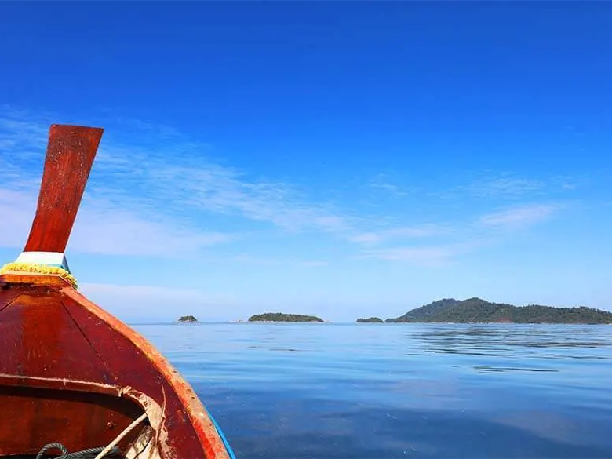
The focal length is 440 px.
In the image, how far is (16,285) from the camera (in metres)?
4.69

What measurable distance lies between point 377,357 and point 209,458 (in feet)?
53.1

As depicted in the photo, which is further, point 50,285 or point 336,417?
point 336,417

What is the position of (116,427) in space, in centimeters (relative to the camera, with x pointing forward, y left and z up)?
(321, 140, -146)

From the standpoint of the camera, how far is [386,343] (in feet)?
91.6

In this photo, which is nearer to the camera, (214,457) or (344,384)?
(214,457)

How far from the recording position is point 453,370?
13.3 m

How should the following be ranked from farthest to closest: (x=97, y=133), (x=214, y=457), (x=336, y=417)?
(x=336, y=417)
(x=97, y=133)
(x=214, y=457)

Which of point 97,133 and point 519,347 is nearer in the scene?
point 97,133

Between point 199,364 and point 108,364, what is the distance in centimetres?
1213

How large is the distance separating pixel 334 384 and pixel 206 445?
27.9ft

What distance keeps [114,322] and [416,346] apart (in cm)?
2248

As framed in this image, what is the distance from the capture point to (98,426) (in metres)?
3.19

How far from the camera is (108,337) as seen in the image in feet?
12.7

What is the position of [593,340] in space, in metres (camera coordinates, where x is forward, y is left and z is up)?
(31.61, -20.35, -7.89)

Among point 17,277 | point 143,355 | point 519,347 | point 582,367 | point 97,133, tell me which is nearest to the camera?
point 143,355

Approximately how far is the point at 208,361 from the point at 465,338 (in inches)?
957

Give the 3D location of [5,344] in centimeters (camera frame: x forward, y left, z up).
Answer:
(331, 230, -88)

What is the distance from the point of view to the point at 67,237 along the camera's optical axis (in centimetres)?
525

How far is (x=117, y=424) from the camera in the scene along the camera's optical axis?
10.5ft

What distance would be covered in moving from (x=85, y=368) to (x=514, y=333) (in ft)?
161

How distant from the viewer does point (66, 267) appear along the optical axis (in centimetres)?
518

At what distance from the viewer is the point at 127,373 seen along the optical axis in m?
3.27
